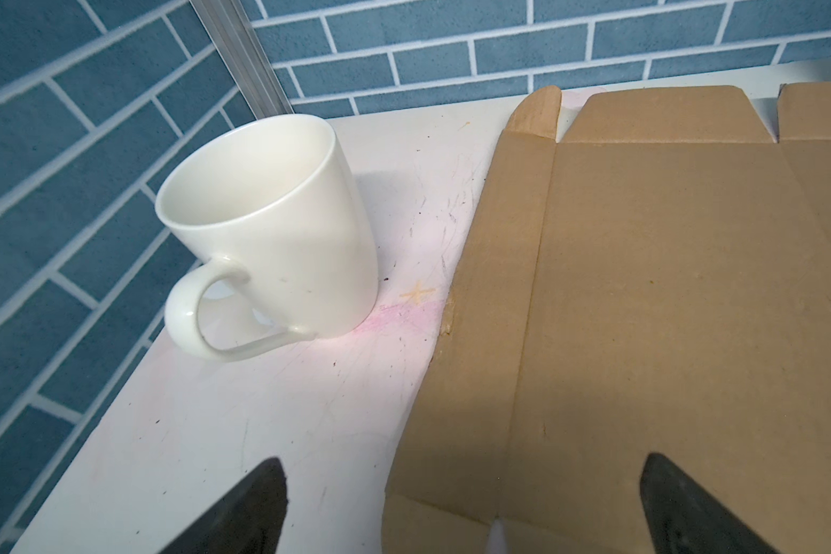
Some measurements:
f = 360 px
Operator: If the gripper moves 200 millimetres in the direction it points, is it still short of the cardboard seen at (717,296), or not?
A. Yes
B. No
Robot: B. No
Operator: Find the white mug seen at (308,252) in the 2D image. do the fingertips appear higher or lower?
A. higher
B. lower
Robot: B. lower
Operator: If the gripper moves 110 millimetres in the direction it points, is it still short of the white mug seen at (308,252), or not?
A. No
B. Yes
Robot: A. No
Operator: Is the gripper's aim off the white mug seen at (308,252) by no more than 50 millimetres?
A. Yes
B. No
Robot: B. No
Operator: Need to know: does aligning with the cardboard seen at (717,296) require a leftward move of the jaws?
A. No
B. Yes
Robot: A. No
